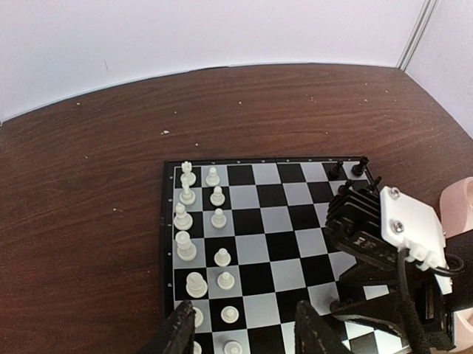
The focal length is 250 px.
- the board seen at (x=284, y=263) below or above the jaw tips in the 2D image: above
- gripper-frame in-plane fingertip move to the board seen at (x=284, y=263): right by 4 centimetres / down by 8 centimetres
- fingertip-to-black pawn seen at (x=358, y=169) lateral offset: right by 15 centimetres
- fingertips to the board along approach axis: 12 centimetres
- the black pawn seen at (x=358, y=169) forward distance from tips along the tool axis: 24 centimetres
